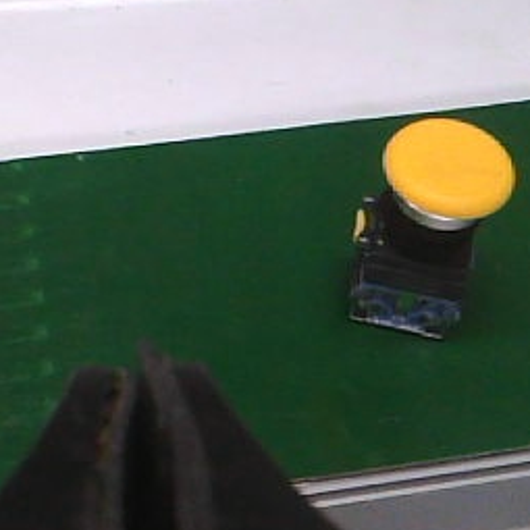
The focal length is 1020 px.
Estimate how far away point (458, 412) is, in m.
0.338
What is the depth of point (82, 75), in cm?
53.0
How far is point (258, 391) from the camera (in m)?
0.341
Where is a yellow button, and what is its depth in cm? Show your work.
Position in the image: (449, 167)
Opposite edges: (385, 169), (514, 169)
Span in the image = 514 - 385 = 129 px
True span ≈ 3.9 cm
Depth = focal length · true span / span in the image = 1020 · 3.9 / 129 = 30.8 cm
